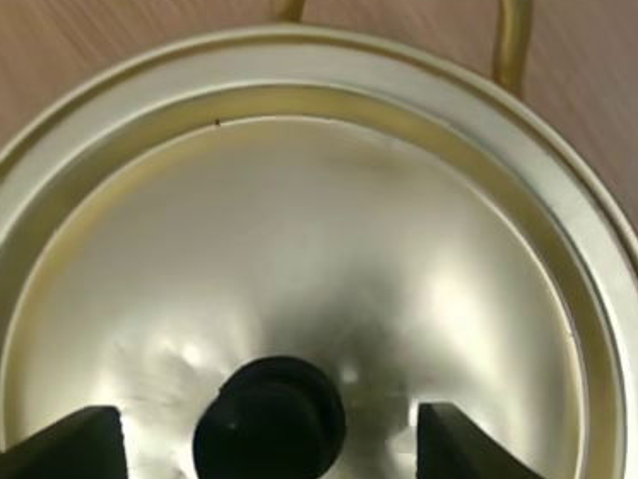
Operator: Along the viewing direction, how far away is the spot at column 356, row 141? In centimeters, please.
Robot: 14.7 centimeters
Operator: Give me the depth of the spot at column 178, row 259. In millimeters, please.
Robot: 150 millimeters
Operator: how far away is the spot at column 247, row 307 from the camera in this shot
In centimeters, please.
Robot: 14.6 centimeters
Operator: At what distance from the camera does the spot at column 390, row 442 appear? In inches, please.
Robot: 5.5 inches
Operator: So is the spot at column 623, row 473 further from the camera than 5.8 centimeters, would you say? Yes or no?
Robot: Yes
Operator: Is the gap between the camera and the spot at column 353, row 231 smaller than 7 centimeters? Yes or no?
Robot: No
